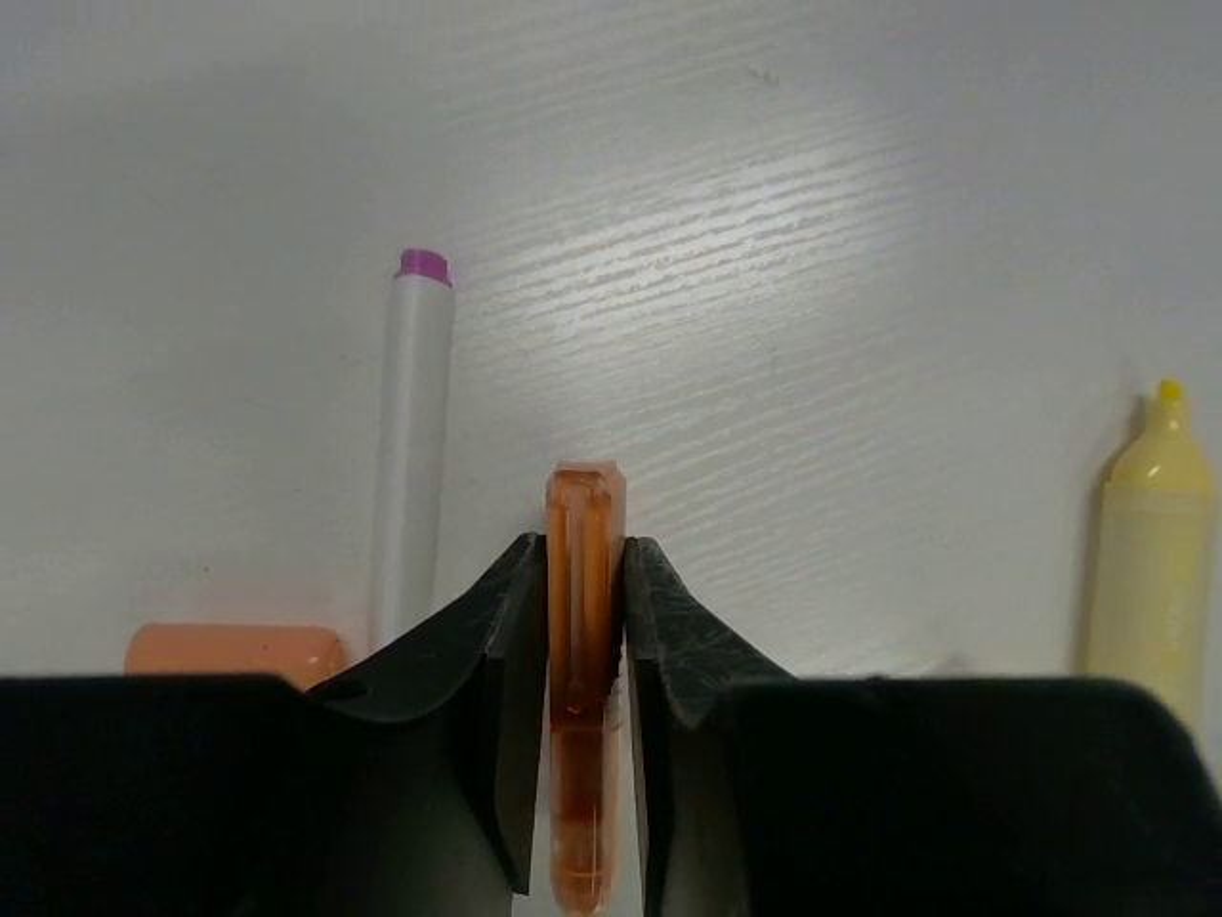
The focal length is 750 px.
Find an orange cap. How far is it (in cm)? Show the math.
Pixel: (233, 652)
Endpoints: (127, 654), (346, 658)
Size in the image = √((346 − 127)² + (658 − 654)²) = 219 px
Real size ≈ 4.2 cm
Distance from the camera = focal length × real size ÷ size in the image = 750 × 4.2 ÷ 219 = 14.4 cm
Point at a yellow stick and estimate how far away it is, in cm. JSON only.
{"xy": [1146, 554], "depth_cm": 16.3}
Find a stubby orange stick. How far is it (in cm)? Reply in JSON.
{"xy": [583, 507], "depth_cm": 12.2}
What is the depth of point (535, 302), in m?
0.165
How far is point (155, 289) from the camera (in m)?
0.159
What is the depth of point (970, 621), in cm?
17.0
